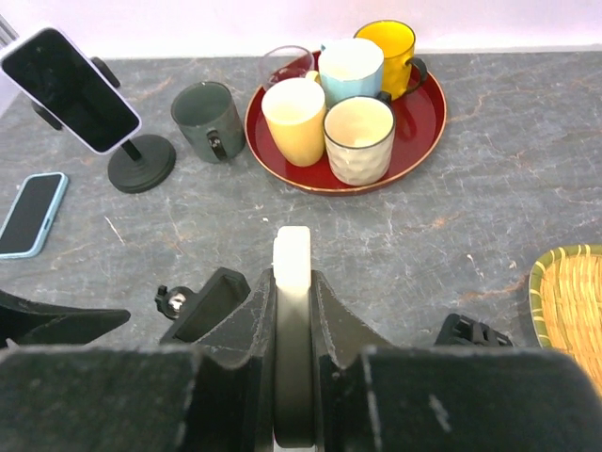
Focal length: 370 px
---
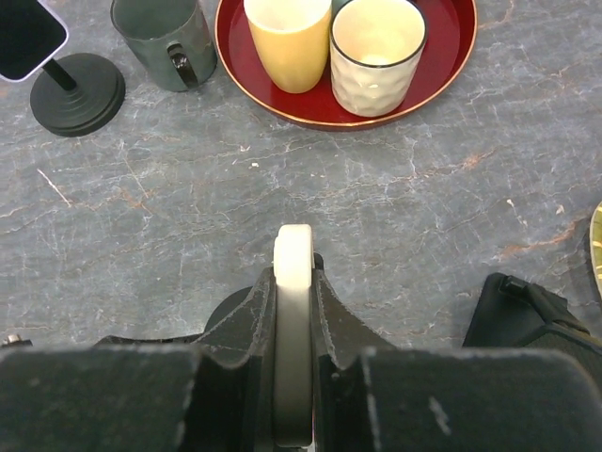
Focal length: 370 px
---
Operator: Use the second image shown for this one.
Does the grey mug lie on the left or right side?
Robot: left
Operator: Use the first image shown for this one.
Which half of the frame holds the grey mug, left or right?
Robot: left
